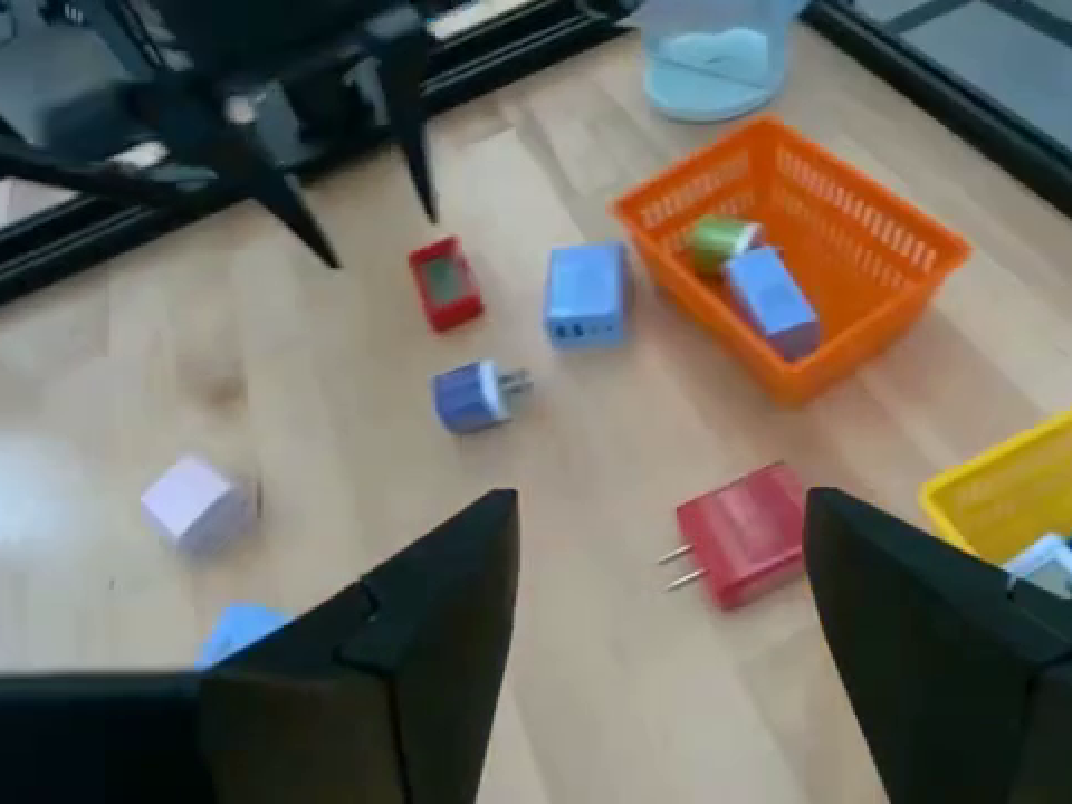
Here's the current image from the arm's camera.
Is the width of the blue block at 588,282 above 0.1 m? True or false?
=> False
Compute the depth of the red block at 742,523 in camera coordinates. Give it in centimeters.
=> 31.7 cm
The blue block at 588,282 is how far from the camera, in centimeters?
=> 41.4 cm
